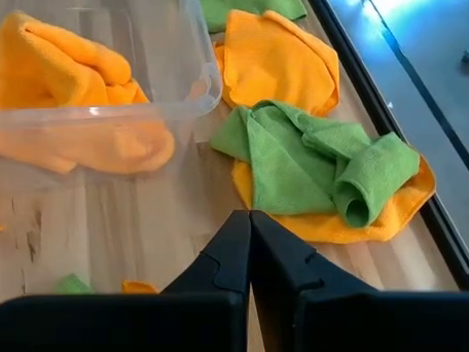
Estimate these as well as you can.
end-effector offset to the orange towel at (50, 69) ... left: 18cm, then up: 3cm, then forward: 24cm
the orange cloth at (279, 67) lateral position vs fingertips ... right: 7cm
the orange cloth at (279, 67) approach depth from the gripper tips ... 39cm
fingertips to the green towel at (327, 171) ... 30cm
